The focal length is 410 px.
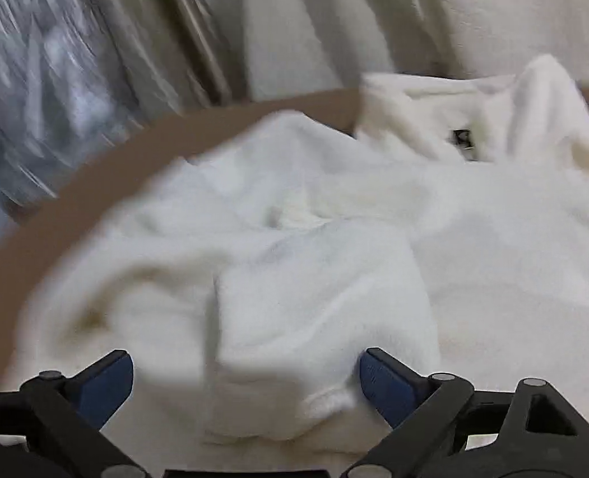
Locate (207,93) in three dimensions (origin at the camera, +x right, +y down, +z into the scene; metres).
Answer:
(-0.209, -0.364, 0.995)

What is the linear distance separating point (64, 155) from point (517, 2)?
2.926 feet

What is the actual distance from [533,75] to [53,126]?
0.872 m

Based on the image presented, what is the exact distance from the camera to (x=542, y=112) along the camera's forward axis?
0.263 metres

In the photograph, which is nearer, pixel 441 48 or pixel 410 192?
pixel 410 192

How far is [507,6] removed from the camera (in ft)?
1.512

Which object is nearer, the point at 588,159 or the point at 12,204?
the point at 588,159

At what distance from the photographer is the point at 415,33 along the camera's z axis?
58.9 centimetres

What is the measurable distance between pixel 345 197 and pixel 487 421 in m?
0.196

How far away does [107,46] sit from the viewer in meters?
0.840

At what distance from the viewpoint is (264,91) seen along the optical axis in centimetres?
76.4

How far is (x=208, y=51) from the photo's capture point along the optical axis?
3.171 feet

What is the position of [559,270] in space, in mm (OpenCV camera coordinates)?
(132, 13, 179)

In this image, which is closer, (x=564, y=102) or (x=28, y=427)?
(x=28, y=427)

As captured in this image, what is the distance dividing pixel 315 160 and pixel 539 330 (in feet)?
0.699

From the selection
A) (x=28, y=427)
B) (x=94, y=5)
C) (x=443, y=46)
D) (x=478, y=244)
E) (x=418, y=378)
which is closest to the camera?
(x=28, y=427)

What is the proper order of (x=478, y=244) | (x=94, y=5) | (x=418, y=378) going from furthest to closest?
(x=94, y=5), (x=478, y=244), (x=418, y=378)

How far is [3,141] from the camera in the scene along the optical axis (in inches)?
28.59

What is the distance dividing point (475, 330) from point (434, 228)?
0.071 meters

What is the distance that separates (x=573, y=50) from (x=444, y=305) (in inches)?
20.59

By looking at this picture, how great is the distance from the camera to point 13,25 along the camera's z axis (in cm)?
67.3

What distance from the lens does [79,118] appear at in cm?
82.7

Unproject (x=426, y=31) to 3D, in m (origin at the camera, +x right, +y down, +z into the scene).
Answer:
(0.208, -0.314, 0.566)
